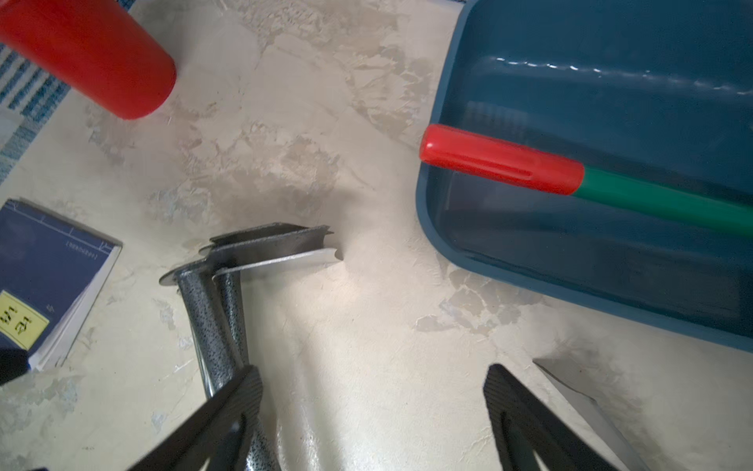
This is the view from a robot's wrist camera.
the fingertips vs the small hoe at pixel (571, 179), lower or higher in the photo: Lower.
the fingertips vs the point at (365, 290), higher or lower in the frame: Lower.
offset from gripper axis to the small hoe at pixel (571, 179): Right by 0.137 m, then up by 0.037 m.
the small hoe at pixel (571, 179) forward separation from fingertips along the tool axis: 0.118 m.
